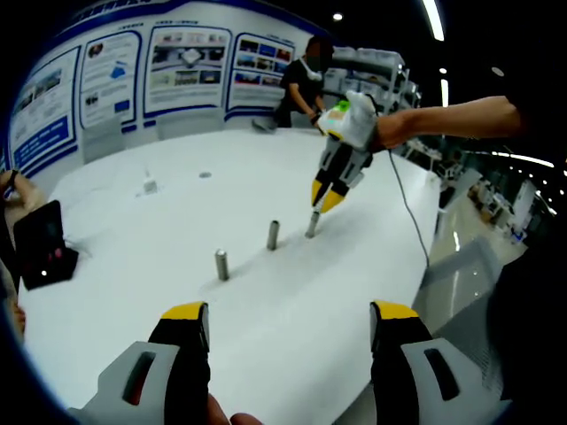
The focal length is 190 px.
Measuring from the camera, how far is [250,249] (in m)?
0.32

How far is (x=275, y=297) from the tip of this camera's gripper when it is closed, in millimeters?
146

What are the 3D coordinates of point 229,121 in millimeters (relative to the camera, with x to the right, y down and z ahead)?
(-728, -1209, 2094)

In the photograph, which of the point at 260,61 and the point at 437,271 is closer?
the point at 437,271

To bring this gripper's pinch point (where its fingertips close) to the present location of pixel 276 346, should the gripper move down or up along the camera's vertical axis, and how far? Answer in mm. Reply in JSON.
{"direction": "down", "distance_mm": 100}

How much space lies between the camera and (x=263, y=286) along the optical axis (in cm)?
26.2

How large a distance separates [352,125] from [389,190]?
54.0 centimetres

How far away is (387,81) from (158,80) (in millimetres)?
3677

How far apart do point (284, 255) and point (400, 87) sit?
3.19 metres

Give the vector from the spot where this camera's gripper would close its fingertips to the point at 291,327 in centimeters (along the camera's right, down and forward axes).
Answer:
(0.4, 8.6, 10.0)

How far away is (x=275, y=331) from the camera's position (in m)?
0.21

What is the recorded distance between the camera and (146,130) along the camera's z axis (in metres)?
1.43

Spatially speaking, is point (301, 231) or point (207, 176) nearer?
point (301, 231)

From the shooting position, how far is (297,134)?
1.22 m

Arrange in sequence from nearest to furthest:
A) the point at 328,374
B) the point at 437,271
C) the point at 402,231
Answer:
the point at 328,374 < the point at 437,271 < the point at 402,231

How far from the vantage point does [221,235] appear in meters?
0.33

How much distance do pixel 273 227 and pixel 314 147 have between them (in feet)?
2.58

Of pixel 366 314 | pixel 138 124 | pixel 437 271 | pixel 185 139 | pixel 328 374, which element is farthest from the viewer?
pixel 138 124

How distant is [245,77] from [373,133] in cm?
235.8

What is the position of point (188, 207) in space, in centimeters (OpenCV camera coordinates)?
(-21.8, -2.1, 37.8)

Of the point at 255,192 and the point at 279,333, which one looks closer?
the point at 279,333

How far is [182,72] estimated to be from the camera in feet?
4.29

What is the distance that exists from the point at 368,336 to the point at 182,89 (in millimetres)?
2320

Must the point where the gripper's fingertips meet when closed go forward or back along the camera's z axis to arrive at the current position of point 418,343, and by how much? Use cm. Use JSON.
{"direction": "back", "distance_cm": 6.2}

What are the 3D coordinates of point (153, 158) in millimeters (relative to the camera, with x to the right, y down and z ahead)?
(-527, -234, 585)

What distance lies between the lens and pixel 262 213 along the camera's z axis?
1.326 feet

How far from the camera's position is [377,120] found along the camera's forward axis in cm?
25.1
